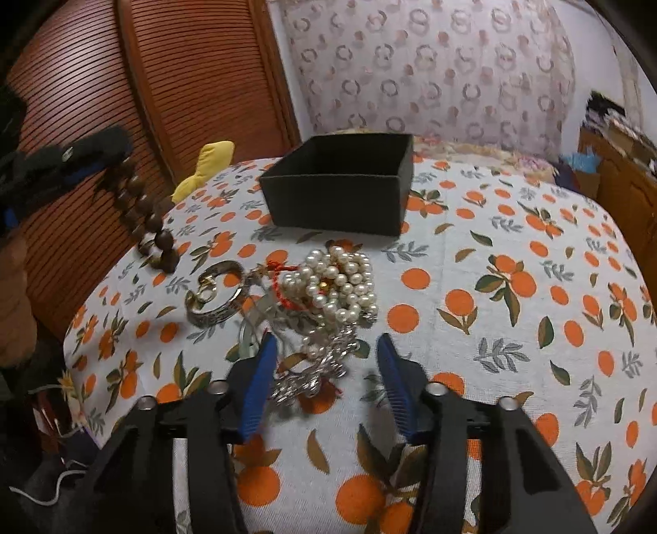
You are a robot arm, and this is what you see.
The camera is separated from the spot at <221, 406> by 67 mm.
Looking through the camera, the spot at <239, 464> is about 106 mm away.
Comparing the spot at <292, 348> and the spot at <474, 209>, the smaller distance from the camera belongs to the spot at <292, 348>.
